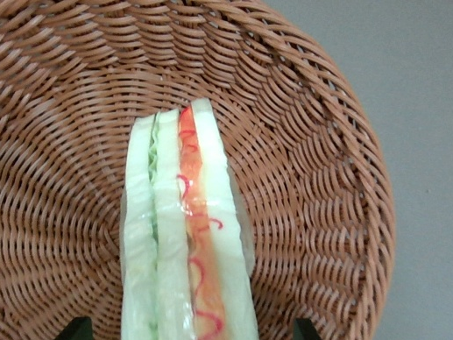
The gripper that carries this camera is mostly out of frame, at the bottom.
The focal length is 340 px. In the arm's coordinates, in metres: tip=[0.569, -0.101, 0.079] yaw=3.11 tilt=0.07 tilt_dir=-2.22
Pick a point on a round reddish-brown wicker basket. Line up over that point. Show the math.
Round reddish-brown wicker basket: pixel (26, 174)
Where the gripper would land: (195, 323)
Gap right in the picture ≈ -0.107 m
Gap up in the picture ≈ 0.073 m
Picture right, in the arm's axes = (cos(yaw), sin(yaw)) = (cos(3.11), sin(3.11)) = (-1.000, 0.032)
Picture up, in the arm's axes = (-sin(yaw), cos(yaw)) = (-0.032, -1.000)
Move = gap right × picture right + gap up × picture up = -0.107 × (-1.000, 0.032) + 0.073 × (-0.032, -1.000) = (0.105, -0.076) m
Goal = tip + move = (0.569, -0.101) + (0.105, -0.076) = (0.674, -0.177) m
Distance to move = √(0.105² + (-0.076)²) = 0.130 m
Lined up before moving (within 0.02 m)? 0.130 ≥ 0.02, so no
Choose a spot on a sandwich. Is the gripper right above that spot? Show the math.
Sandwich: pixel (187, 263)
Where the gripper would land: (195, 323)
Gap right in the picture ≈ -0.001 m
Gap up in the picture ≈ 0.038 m
Picture right, in the arm's axes = (cos(yaw), sin(yaw)) = (cos(3.11), sin(3.11)) = (-1.000, 0.032)
Picture up, in the arm's axes = (-sin(yaw), cos(yaw)) = (-0.032, -1.000)
Move = gap right × picture right + gap up × picture up = -0.001 × (-1.000, 0.032) + 0.038 × (-0.032, -1.000) = (0.000, -0.038) m
Goal = tip + move = (0.569, -0.101) + (0.000, -0.038) = (0.569, -0.139) m
Distance to move = √(0.000² + (-0.038)²) = 0.038 m
Lined up (within 0.02 m)? 0.038 ≥ 0.02, so no
